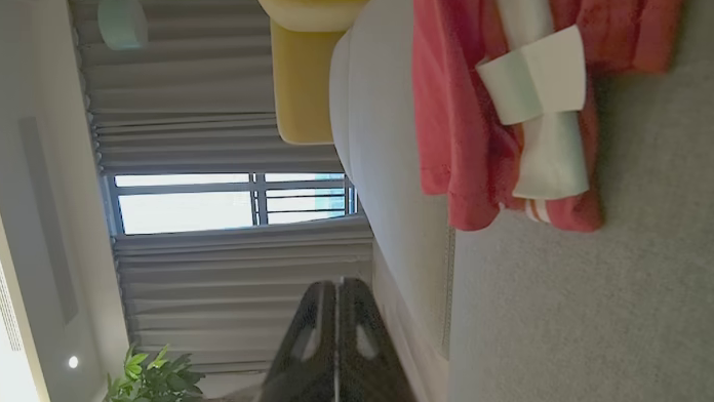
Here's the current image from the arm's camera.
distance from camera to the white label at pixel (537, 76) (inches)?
7.2in

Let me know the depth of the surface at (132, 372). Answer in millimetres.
3351mm

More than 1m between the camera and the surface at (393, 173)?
No

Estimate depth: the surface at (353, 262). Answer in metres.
4.001m

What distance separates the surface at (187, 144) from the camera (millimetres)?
3682mm

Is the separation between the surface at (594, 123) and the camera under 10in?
Yes

